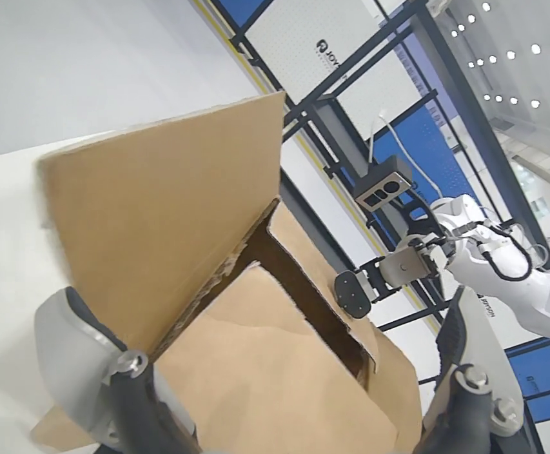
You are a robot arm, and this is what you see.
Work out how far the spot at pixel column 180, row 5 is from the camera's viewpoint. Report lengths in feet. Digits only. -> 8.5
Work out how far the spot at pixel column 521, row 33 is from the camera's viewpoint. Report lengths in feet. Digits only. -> 15.0
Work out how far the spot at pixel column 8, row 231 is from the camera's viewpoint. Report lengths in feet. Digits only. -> 1.0
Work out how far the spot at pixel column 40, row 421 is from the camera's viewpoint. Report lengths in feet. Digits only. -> 0.8
